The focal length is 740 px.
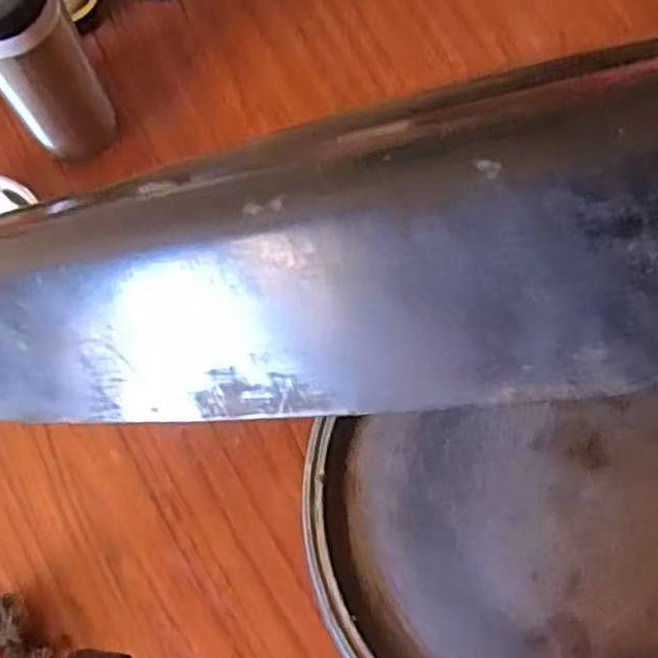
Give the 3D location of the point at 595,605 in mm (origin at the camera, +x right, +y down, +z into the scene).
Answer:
(153, 160, 425)

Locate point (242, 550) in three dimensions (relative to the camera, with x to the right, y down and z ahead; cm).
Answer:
(-6.2, 16.0, 51.7)

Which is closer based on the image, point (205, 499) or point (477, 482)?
point (477, 482)

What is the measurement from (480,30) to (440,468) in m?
0.350

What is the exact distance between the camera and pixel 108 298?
18.7 centimetres

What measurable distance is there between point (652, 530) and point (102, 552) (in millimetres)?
364

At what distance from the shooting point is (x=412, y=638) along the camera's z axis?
444 millimetres

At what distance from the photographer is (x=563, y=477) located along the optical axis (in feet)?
1.491

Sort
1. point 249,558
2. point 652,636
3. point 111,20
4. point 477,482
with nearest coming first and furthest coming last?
1. point 652,636
2. point 477,482
3. point 249,558
4. point 111,20

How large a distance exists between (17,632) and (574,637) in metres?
0.358

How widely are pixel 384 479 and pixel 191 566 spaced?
0.504 feet

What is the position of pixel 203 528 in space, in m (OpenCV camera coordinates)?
(-0.091, 0.144, 0.519)

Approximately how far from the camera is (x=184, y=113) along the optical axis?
1.944 ft

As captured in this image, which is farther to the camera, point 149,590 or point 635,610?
point 149,590

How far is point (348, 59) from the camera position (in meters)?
0.602

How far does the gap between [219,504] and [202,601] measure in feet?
0.230

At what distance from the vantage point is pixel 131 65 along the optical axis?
0.599m

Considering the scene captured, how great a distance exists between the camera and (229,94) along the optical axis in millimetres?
596

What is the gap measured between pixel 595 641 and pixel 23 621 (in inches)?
14.34

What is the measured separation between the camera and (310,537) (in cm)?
46.6

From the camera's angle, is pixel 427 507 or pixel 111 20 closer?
pixel 427 507

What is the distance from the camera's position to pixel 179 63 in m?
0.601

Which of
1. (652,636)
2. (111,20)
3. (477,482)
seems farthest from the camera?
(111,20)
